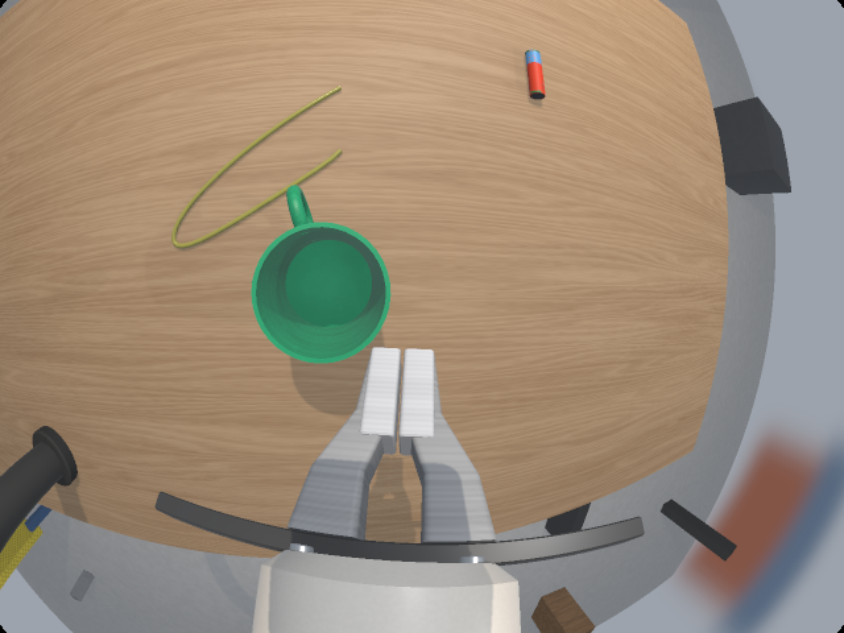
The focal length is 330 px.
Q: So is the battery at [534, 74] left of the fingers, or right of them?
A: right
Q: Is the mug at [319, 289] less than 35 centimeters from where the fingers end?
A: Yes.
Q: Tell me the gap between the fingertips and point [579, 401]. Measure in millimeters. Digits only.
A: 354
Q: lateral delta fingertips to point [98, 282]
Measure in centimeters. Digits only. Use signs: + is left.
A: 33.9
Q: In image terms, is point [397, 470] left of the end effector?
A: Yes.
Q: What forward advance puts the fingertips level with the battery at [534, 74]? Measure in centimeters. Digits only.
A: 32.2
